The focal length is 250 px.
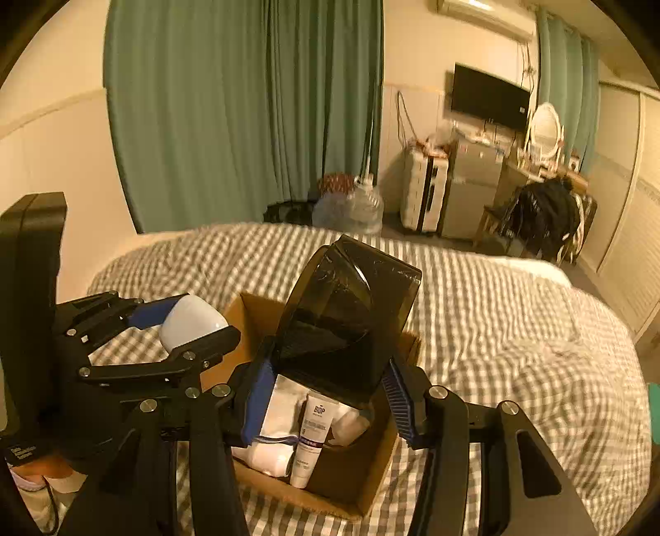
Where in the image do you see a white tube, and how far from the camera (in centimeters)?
(312, 437), 22.1 centimeters

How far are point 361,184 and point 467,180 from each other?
779mm

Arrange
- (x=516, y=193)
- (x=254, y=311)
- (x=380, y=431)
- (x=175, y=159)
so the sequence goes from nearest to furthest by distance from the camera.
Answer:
(x=380, y=431) < (x=254, y=311) < (x=175, y=159) < (x=516, y=193)

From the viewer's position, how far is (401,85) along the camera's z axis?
1.512 meters

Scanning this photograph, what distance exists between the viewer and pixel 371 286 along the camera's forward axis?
10.2 centimetres

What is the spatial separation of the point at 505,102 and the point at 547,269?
1.774m

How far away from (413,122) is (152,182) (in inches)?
72.66

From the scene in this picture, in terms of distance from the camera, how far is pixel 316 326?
0.103 m

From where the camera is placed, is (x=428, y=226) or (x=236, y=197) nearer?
(x=236, y=197)

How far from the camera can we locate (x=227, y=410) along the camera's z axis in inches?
2.77

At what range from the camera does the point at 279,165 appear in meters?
2.013

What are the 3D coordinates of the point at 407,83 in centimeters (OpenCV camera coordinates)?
(61.0, -149.9, 148.9)

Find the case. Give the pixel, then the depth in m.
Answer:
(190, 322), 0.145 m

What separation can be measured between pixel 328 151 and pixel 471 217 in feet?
4.280

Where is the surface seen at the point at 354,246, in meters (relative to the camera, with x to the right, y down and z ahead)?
(0.011, -0.012, 0.107)

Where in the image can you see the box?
[371, 486]

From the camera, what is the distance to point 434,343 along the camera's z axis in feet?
1.089

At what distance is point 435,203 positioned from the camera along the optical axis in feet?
5.462

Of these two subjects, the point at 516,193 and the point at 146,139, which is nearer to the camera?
the point at 146,139

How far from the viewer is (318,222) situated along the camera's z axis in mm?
1808
